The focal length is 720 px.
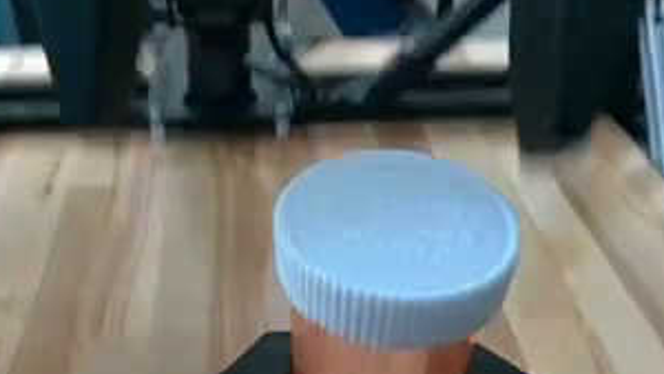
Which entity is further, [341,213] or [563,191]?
[563,191]

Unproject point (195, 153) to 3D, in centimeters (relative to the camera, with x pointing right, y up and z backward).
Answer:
(-11.4, 2.7, -60.1)

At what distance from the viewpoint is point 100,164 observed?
22.93 inches

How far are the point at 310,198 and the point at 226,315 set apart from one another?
370 mm

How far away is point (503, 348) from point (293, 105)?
29.8 cm

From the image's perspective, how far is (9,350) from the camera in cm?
40.6

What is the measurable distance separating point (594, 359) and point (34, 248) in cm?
37.1

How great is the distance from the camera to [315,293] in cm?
7.5

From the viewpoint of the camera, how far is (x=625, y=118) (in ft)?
2.21

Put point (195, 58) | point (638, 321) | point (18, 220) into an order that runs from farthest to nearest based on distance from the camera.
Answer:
1. point (195, 58)
2. point (18, 220)
3. point (638, 321)

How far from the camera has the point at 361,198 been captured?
83mm

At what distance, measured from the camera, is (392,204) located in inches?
3.23

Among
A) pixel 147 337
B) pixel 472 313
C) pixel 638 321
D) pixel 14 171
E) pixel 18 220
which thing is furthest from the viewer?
pixel 14 171

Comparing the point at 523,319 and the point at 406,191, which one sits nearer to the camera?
the point at 406,191

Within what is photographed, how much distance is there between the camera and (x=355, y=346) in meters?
0.08

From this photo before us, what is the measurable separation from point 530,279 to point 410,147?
186 mm

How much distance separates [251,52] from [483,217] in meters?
0.57

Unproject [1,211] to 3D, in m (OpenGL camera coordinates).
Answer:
(-0.246, -0.018, -0.524)

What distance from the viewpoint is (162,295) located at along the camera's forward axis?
45.2cm

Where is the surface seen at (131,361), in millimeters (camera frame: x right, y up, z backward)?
(-116, -101, -403)

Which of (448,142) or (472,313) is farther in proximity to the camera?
(448,142)

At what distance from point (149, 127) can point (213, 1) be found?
0.12 metres

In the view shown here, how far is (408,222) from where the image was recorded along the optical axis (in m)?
0.08
